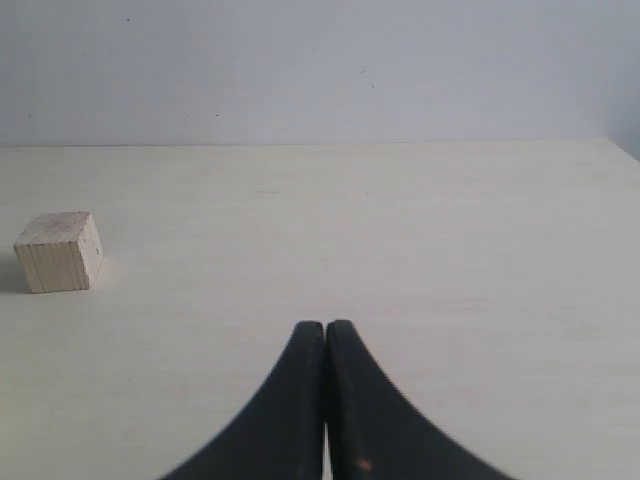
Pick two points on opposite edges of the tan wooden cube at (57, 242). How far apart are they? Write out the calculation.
Physical span ≈ 6.8 cm
Edges: (55, 213), (61, 291)
Span in pixels = √((61 − 55)² + (291 − 213)²) = 78 px
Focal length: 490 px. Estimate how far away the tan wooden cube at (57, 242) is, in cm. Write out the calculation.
Distance from the camera = focal length × physical span ÷ span in pixels = 490 × 6.8 ÷ 78 = 42.7 cm
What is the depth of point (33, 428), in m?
0.31
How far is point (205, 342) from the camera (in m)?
0.37
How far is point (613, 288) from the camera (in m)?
0.42
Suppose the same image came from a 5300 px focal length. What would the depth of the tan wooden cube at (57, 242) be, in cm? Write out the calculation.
Distance from the camera = focal length × physical span ÷ span in pixels = 5300 × 6.8 ÷ 78 = 462.1 cm
